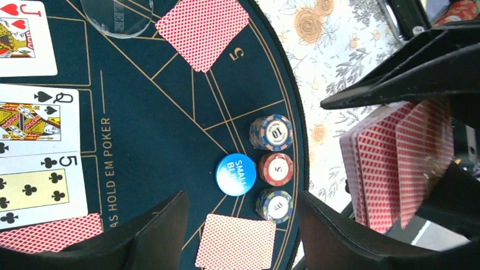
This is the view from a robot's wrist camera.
Suppose two copies of the red-backed card located at column 51, row 236 slid sideways at the same speed in opposite directions. Which way, left or right, is the one that exits the photo last going?
right
To approach the top card located at column 13, row 53 from its side facing away from the gripper, should you come in from the left or right, in the camera's view?
left
If the picture were mirrored top-to-bottom, would the red-backed card located at column 51, row 236 then sit nearer the bottom edge than the lead card located at column 28, row 193?
no
Swinging the camera to the left, is the top card located at column 13, row 53 lost from view later or earlier than the middle of the current shot?
later
